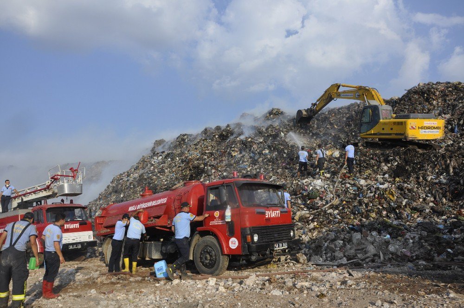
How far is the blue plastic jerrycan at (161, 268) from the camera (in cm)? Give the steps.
Edge pixels: (161, 260), (161, 278)
Actual size ~ 37.9 cm
Size in pixels = 278 - 260 = 18 px
Focal length ~ 370 px
Depth = focal length * actual size / size in pixels = 370 * 37.9 / 18 = 779.1 cm
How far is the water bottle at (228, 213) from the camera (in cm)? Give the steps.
Edge pixels: (228, 205), (227, 221)
Actual size ~ 33.4 cm
Size in pixels = sqrt((228 - 227)**2 + (221 - 205)**2) = 16 px
Depth = focal length * actual size / size in pixels = 370 * 33.4 / 16 = 772.4 cm
